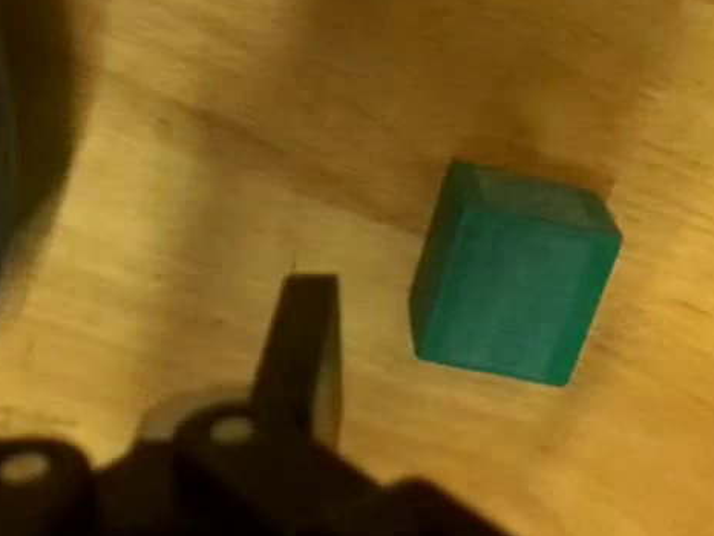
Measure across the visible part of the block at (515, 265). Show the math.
Physical size ≈ 4.6 cm
Endpoints: (490, 375), (537, 176)
Size in pixels = sqrt((537 - 490)^2 + (375 - 176)^2) = 204 px
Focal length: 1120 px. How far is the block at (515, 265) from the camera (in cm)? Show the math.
Depth = focal length * physical size / size in pixels = 1120 * 4.6 / 204 = 25.3 cm
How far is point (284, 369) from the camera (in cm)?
12.9
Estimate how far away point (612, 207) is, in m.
0.265
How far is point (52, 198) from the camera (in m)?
0.254
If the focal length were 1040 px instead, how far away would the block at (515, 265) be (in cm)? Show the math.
Depth = focal length * physical size / size in pixels = 1040 * 4.6 / 204 = 23.5 cm
